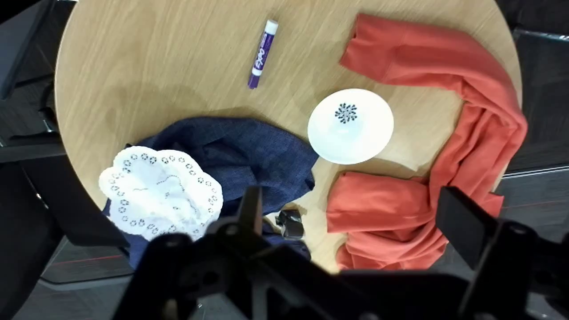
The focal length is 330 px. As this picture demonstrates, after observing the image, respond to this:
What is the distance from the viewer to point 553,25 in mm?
1218

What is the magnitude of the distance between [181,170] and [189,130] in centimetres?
7.7

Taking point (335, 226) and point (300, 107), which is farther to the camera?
point (335, 226)

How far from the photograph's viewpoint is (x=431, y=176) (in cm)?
69.0

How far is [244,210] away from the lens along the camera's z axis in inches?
5.14

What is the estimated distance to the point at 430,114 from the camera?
24.81 inches

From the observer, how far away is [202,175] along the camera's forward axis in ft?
1.920

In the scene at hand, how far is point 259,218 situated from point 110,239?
122.5cm

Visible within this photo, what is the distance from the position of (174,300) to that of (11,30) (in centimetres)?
92.6

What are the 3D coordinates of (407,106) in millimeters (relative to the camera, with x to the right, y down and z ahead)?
(228, -105, 619)

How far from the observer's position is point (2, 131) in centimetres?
136.9

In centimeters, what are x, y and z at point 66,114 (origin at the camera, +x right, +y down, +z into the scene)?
(-40.9, -8.8, 60.6)

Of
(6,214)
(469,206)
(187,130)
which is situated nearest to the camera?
(469,206)

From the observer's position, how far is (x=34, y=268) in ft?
3.413

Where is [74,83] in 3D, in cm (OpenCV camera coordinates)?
(-37.3, -13.7, 57.3)

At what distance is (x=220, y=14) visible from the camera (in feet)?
1.702

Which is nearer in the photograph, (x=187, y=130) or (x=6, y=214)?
(x=187, y=130)

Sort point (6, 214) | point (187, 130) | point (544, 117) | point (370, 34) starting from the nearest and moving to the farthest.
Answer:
point (370, 34), point (187, 130), point (6, 214), point (544, 117)

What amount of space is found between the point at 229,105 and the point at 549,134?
156.9cm

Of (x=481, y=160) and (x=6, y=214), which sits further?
(x=6, y=214)

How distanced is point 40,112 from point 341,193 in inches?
38.18

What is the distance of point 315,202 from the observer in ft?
2.469

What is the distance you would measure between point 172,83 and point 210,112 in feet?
0.267
